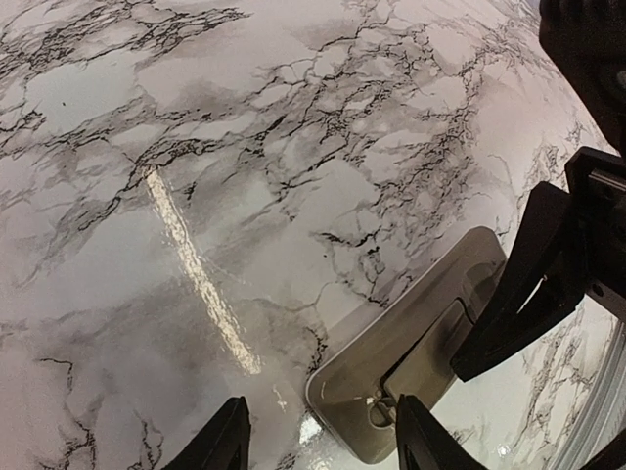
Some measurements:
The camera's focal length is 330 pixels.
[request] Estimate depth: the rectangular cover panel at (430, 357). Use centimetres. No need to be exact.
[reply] Roughly 12 cm
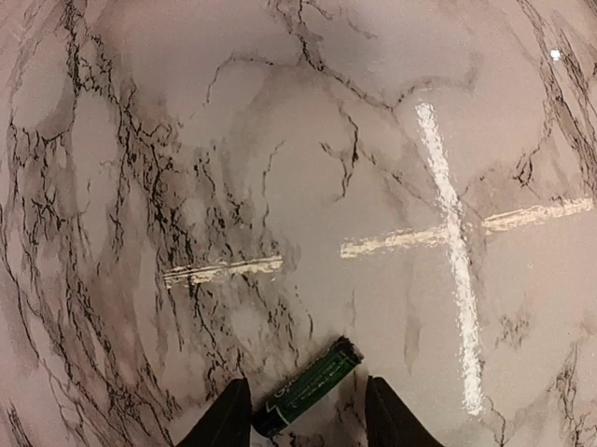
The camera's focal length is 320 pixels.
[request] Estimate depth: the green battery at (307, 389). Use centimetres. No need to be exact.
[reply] Roughly 9 cm
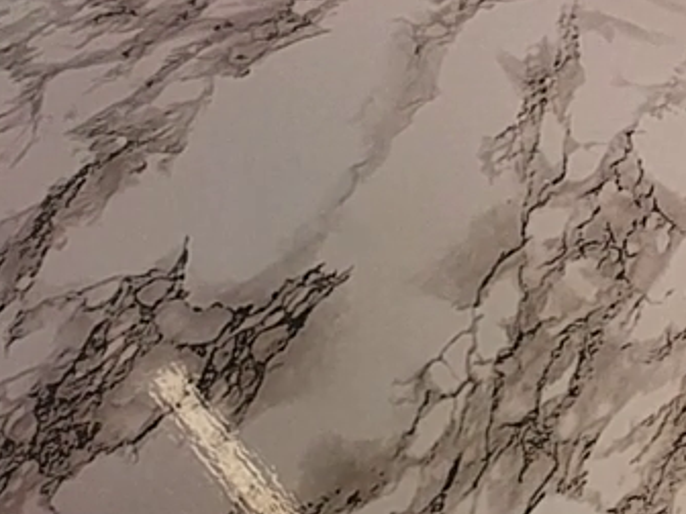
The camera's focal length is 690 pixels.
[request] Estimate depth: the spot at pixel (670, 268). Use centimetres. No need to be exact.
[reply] Roughly 26 cm
